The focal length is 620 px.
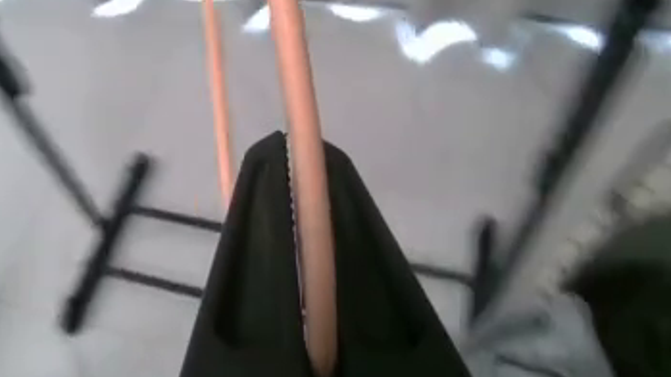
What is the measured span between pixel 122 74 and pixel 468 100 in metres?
0.81

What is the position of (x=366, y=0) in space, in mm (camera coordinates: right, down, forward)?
(67, -453, 1515)

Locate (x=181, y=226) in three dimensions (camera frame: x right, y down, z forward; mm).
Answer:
(-319, 77, 1245)

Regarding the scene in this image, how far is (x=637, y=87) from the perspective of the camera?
141.5 cm

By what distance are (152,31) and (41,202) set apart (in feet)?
1.74

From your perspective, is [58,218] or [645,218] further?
[58,218]

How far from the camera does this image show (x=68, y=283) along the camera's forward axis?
1.17 metres

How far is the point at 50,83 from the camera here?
1442mm

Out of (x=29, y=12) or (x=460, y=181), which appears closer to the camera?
(x=460, y=181)

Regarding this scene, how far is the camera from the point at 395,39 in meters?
1.50

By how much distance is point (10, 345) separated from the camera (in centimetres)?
110.8

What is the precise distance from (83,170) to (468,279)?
32.67 inches

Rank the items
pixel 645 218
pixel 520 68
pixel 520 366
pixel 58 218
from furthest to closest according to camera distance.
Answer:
pixel 520 68 > pixel 58 218 > pixel 645 218 > pixel 520 366

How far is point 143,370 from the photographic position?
1093 millimetres

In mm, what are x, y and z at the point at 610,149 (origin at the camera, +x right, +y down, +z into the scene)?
(543, -81, 1342)

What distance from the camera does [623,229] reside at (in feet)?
3.25

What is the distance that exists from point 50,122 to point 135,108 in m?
0.20

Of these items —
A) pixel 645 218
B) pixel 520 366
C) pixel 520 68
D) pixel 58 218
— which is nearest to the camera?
pixel 520 366

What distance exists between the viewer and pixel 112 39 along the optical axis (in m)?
1.51

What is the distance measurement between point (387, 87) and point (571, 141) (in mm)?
784

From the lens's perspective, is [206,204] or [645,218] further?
[206,204]

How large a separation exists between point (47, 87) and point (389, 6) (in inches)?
33.66

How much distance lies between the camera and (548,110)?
138.8 cm
